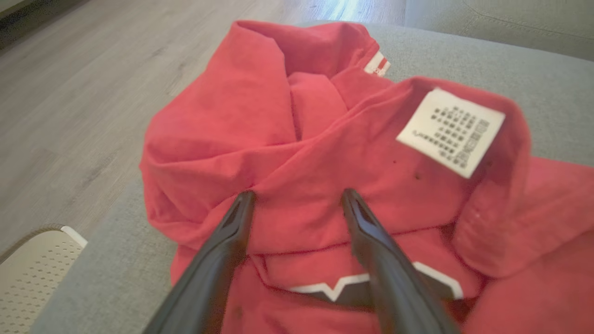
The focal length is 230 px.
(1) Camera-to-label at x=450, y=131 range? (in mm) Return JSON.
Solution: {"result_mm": 74}
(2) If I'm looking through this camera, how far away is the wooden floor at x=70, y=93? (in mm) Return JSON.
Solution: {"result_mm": 814}
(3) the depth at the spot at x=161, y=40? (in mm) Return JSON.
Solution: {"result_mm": 957}
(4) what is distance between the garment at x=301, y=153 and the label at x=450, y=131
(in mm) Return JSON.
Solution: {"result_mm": 52}
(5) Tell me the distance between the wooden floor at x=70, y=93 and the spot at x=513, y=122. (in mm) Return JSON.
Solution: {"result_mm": 1226}
